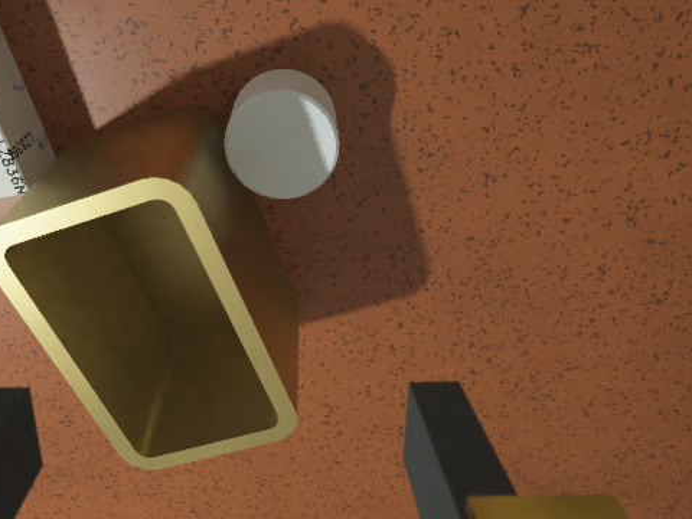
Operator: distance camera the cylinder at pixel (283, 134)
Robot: 0.234 metres
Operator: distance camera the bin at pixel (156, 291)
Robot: 0.302 metres
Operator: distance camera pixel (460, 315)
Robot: 0.323 metres
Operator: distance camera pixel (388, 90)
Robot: 0.261 metres
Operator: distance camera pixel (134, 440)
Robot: 0.256 metres
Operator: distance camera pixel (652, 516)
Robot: 0.414 metres
